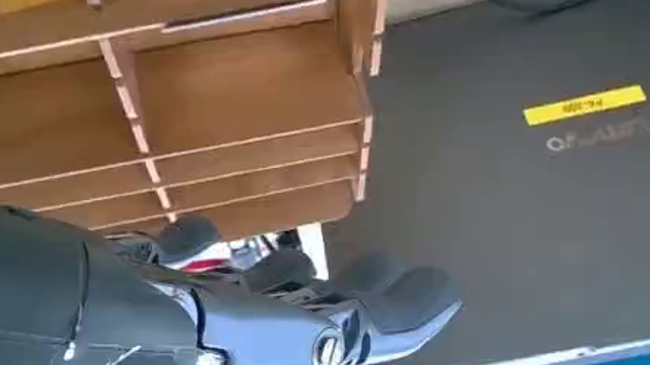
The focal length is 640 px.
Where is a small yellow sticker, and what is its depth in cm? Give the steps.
Position in the image: (625, 96)
Opposite edges: (524, 118), (643, 92)
Size in pixels = √((643 − 524)² + (118 − 92)²) = 122 px
True size ≈ 7.8 cm
Distance from the camera = focal length × true size / size in pixels = 640 × 7.8 / 122 = 40.9 cm
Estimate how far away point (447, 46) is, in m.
0.477
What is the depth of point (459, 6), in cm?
49.4
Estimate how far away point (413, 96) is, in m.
0.458
